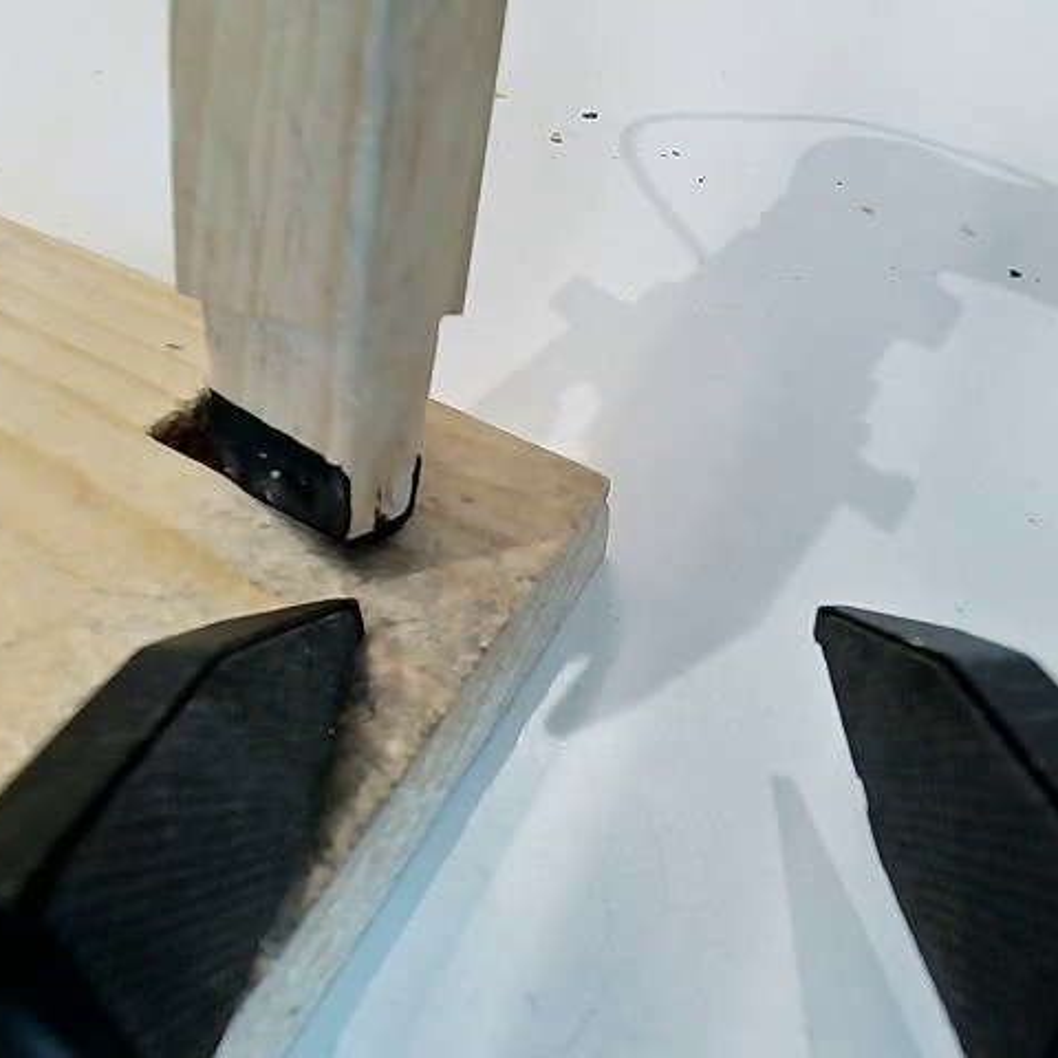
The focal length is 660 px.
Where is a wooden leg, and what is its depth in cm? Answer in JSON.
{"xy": [329, 115], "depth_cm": 7.3}
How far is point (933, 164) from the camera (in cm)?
23.5
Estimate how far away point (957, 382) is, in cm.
17.6
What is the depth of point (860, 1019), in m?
0.098
